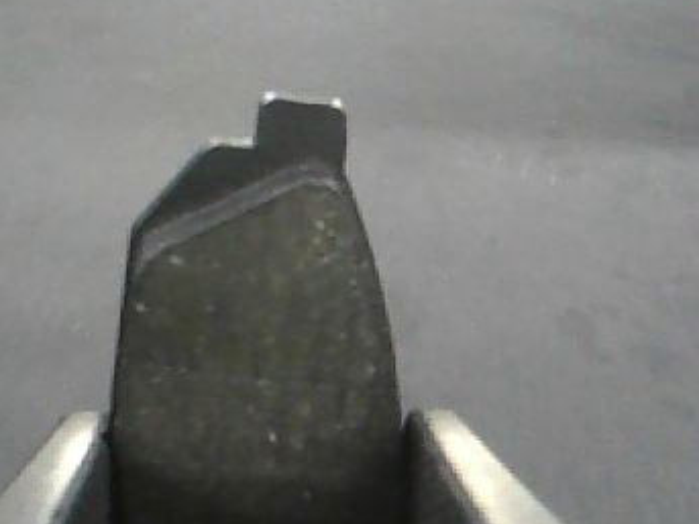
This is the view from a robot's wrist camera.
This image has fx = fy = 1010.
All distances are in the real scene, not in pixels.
As the crow flies, point (x=327, y=33) to point (x=689, y=506) is 20.3 in.
The vector from point (x=659, y=257) to point (x=516, y=355) has a length of 5.3 in.
Of the two, point (x=327, y=33) and point (x=665, y=355), the one nearest the camera is point (x=665, y=355).
Between point (x=151, y=76) and point (x=516, y=355), the one that comes first in depth is point (x=516, y=355).
